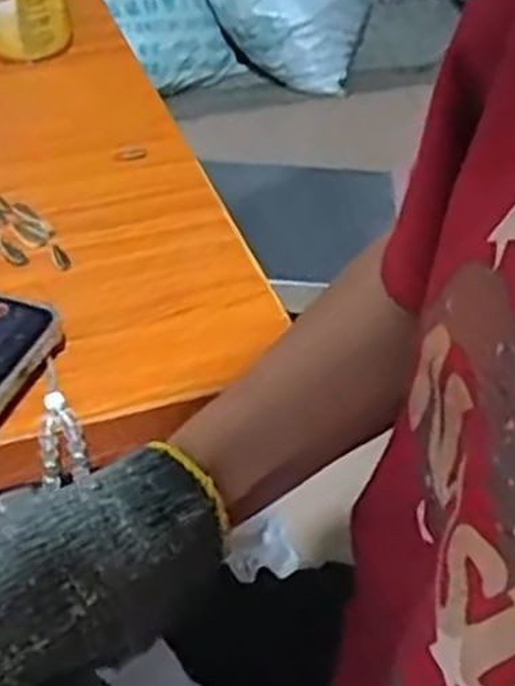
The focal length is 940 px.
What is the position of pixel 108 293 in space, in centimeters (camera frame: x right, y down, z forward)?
(-7.7, -2.6, 48.6)

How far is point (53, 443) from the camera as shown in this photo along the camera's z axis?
41.5 cm

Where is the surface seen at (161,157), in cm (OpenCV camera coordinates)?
(-6.0, -11.5, 58.1)

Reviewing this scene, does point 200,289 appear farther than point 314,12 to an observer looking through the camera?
No

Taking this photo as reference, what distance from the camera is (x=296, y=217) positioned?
4.299 ft

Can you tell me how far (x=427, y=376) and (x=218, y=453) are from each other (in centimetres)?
8.8

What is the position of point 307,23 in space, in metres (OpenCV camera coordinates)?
(0.093, -0.598, 1.758)

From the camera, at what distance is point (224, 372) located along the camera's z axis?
441mm

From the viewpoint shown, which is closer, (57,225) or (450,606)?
(450,606)

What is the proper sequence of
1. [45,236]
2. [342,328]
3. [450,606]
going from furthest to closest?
[45,236], [342,328], [450,606]

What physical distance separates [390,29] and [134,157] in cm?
157.3

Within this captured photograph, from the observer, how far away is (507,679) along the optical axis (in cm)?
20.2

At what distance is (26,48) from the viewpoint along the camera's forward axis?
0.656 m

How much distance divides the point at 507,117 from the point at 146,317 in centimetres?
27.0

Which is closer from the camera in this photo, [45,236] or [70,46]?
[45,236]

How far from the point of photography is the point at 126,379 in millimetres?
438

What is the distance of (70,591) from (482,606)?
123 mm

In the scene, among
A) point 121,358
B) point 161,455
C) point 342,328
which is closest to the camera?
point 161,455

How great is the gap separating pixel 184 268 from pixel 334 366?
0.186 metres

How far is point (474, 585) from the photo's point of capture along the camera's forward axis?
0.213 m

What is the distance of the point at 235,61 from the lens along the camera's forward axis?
1863mm

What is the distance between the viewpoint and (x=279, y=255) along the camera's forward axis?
1.257m

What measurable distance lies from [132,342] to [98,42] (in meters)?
0.322
